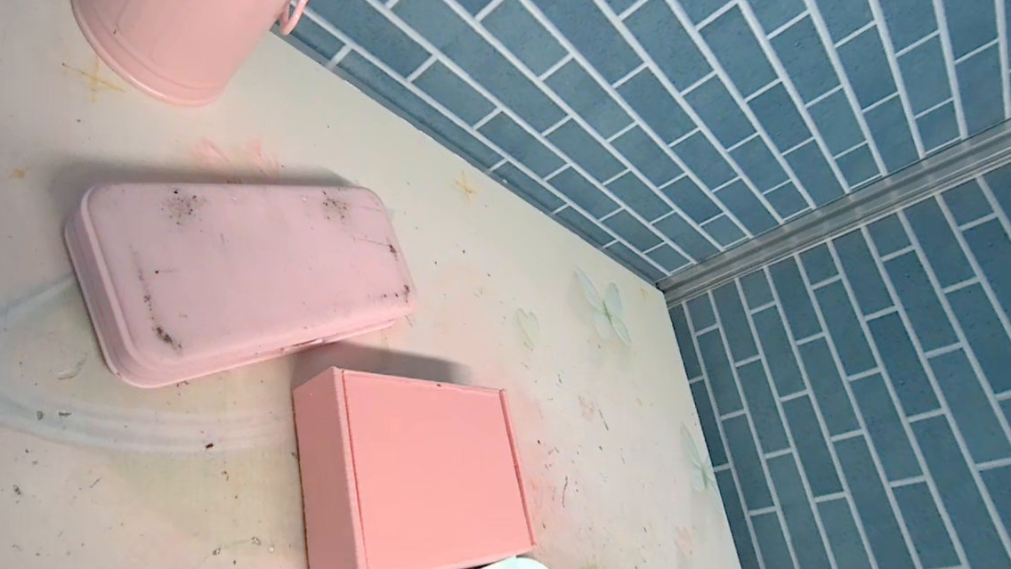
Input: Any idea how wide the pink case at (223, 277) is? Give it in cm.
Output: 9.1 cm
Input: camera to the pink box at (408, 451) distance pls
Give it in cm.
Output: 34.2 cm
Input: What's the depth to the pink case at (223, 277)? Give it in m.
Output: 0.305 m
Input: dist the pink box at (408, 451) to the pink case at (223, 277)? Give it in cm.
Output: 13.4 cm
